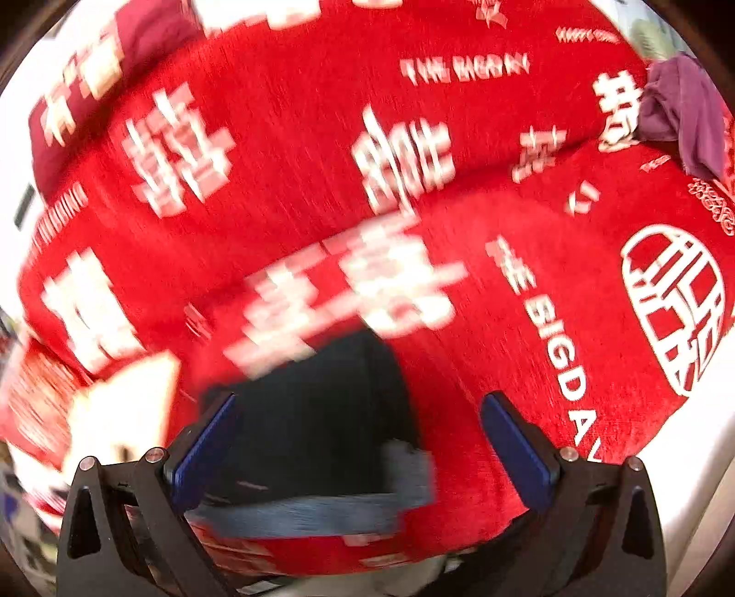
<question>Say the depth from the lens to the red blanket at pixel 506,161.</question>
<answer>Its depth is about 46.2 cm.</answer>
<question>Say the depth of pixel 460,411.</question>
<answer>Its depth is about 25.9 cm.</answer>
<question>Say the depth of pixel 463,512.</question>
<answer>Its depth is about 21.3 cm.</answer>
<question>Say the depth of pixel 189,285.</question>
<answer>Its depth is about 53.6 cm.</answer>
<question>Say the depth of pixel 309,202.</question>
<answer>Its depth is about 47.4 cm.</answer>
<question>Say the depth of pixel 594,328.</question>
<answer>Its depth is about 24.6 cm.</answer>
